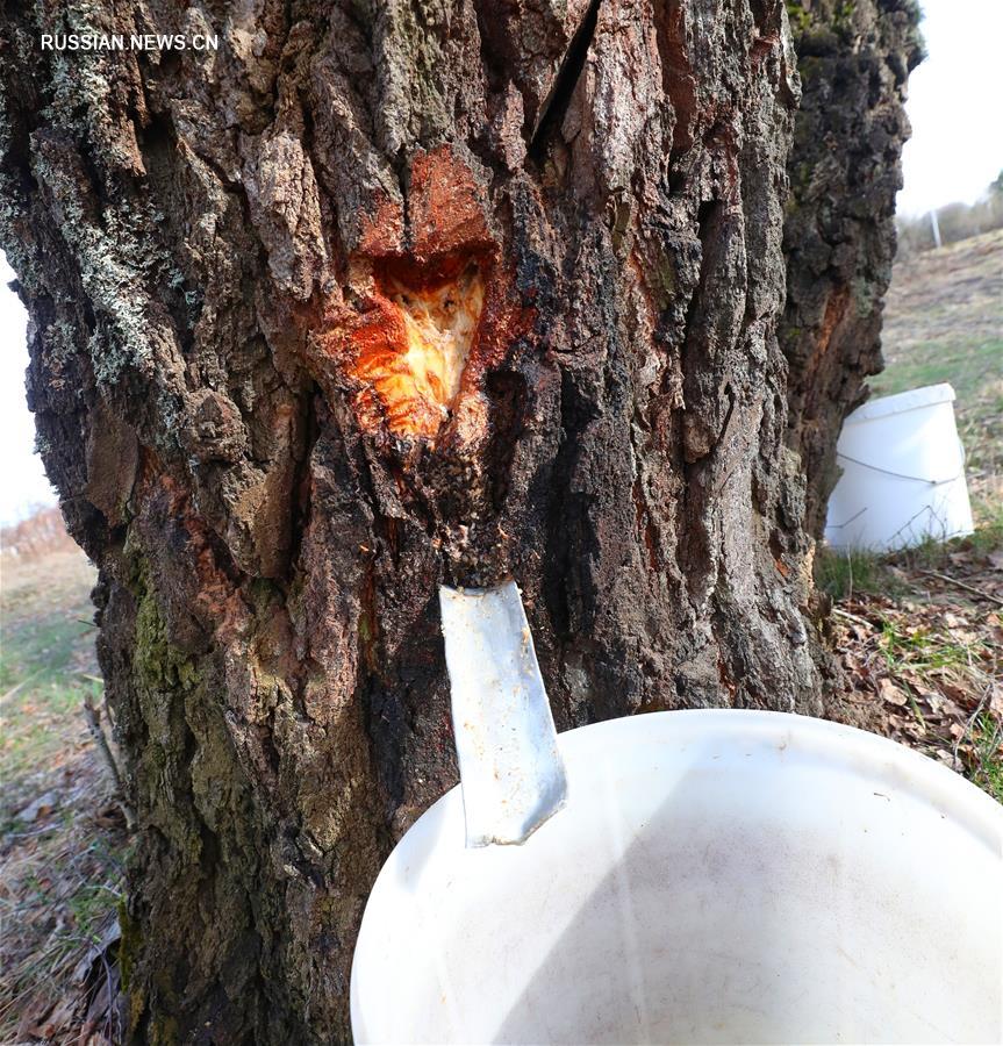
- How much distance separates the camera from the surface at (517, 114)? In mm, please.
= 675
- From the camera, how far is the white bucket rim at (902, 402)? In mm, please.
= 1507
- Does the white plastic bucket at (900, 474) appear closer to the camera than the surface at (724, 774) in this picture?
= no
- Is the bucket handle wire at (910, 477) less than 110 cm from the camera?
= no
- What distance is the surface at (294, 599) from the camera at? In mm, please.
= 726
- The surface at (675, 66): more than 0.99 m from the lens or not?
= no
